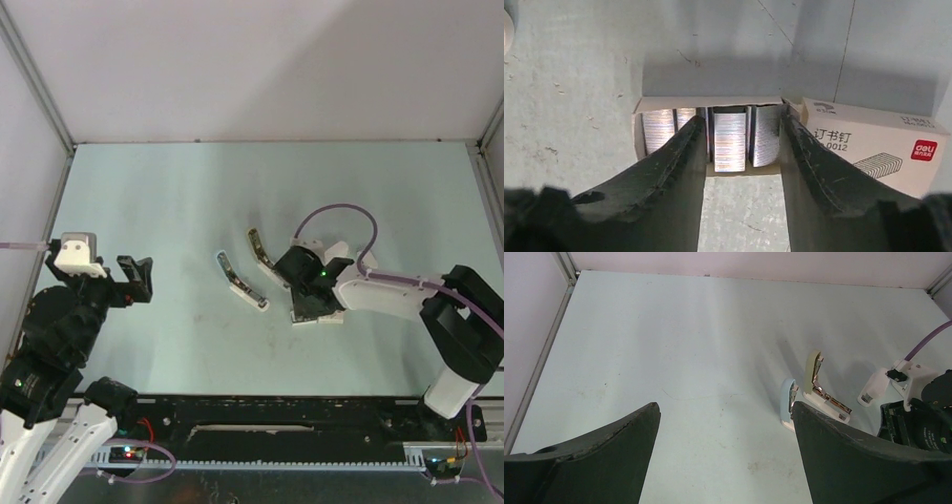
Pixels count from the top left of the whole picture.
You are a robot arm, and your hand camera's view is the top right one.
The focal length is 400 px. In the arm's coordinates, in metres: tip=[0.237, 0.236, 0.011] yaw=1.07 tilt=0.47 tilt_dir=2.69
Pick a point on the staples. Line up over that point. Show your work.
Staples: at (729, 143)
Where the gripper would land: (741, 124)
Offset right in the image: about -0.004 m
Offset up in the image: about -0.007 m
Image right, in the arm's axes = (cos(yaw), sin(yaw)) = (cos(1.07), sin(1.07)) = (0.480, 0.877)
Image up, in the arm's axes = (-sin(yaw), cos(yaw)) = (-0.877, 0.480)
Move = offset right * image right + offset up * image up = -0.004 * (0.480, 0.877) + (-0.007) * (-0.877, 0.480) = (0.004, -0.007) m
New position = tip + move = (0.237, 0.236) + (0.004, -0.007) = (0.241, 0.229) m
Distance to move = sqrt(0.004^2 + (-0.007)^2) = 0.008 m
Lined up before moving (within 0.02 m)? 0.008 < 0.02, so yes
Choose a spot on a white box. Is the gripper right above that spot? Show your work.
White box: at (874, 148)
Where the gripper would land: (741, 124)
Offset right in the image: about 0.050 m
Offset up in the image: about -0.009 m
Image right, in the arm's axes = (cos(yaw), sin(yaw)) = (cos(1.07), sin(1.07)) = (0.480, 0.877)
Image up, in the arm's axes = (-sin(yaw), cos(yaw)) = (-0.877, 0.480)
Move = offset right * image right + offset up * image up = 0.050 * (0.480, 0.877) + (-0.009) * (-0.877, 0.480) = (0.032, 0.040) m
New position = tip + move = (0.237, 0.236) + (0.032, 0.040) = (0.269, 0.276) m
Distance to move = sqrt(0.032^2 + 0.040^2) = 0.051 m
Lined up (within 0.02 m)? 0.051 >= 0.02, so no
